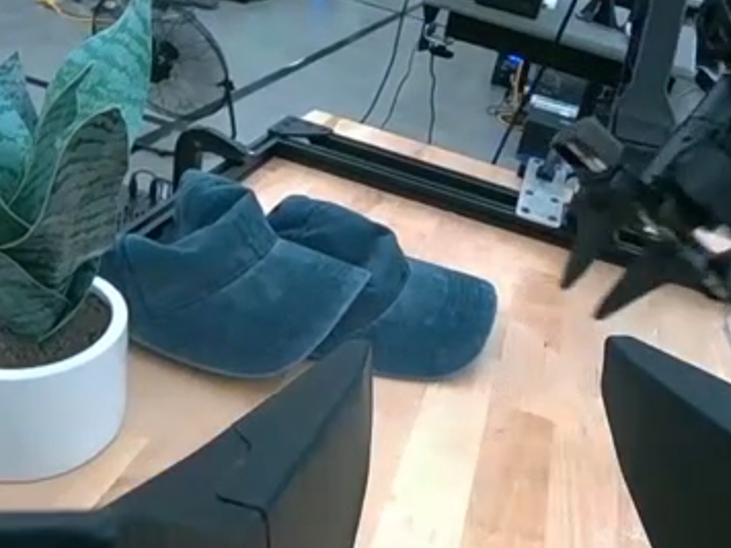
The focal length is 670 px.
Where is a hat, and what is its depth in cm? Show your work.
Pixel: (237, 296)
Edges: (152, 238), (312, 349)
Apparent size = √((312 - 152)² + (349 - 238)²) = 195 px
True size ≈ 13.1 cm
Depth = focal length · true size / apparent size = 670 · 13.1 / 195 = 45.0 cm
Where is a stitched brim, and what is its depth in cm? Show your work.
Pixel: (428, 333)
Edges: (395, 301), (475, 358)
Apparent size = √((475 - 395)² + (358 - 301)²) = 98 px
True size ≈ 7.3 cm
Depth = focal length · true size / apparent size = 670 · 7.3 / 98 = 49.9 cm
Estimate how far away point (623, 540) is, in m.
0.403
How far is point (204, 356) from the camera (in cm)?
43.6
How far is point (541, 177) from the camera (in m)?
0.803
